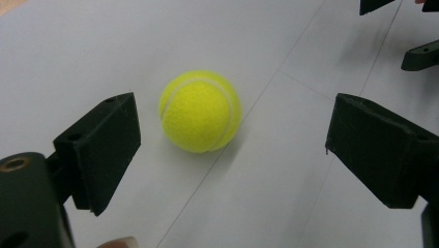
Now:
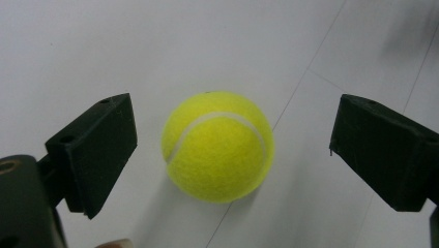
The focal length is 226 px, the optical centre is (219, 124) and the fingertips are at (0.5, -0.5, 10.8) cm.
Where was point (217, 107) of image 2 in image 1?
[202, 76]
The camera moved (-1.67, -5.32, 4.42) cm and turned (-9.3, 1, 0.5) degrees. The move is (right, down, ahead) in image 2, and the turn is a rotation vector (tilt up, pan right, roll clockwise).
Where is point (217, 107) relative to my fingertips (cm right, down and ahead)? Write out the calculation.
Match in image 1: (202, 76)
Lens distortion: small
With the camera's turn undone = (202, 76) rotated by (9.3, -1, -0.5) degrees = (196, 36)
Disparity in y = 36 - 107 = -71 px
Pixels from centre = 36 - 124 = -88 px
Depth = (focal length * move down - pixels from centre * move ahead) / disparity = (226 * (-5.32) - (-88) * 4.42) / (-71) = (-1202.32 - (-388.96)) / (-71) = -813.36 / (-71) = 11.5 cm
Right of the camera = (x - centre x) * depth / focal length = (217 - 219) * 11.5 / 226 = -0.1 cm
Down from the camera = (y - centre y) * depth / focal length = (107 - 124) * 11.5 / 226 = -0.9 cm
From the fingertips = (right, down, depth) - fingertips = (-0.1, -0.9, 11.5) - (0.5, -0.5, 10.8) = (-0.6, -0.4, 0.7) cm
Between the fingers? maybe
